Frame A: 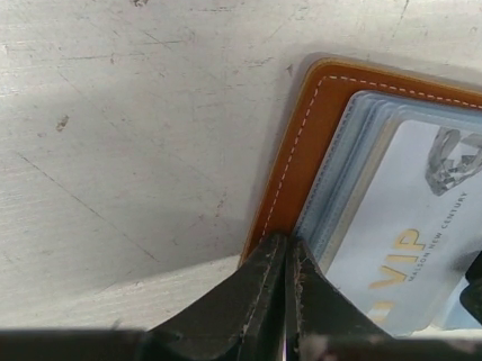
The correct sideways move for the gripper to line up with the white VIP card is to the right.
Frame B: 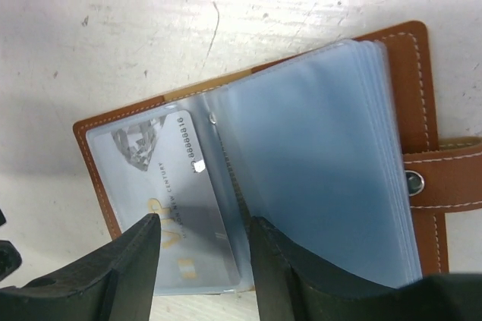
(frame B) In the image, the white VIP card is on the left.
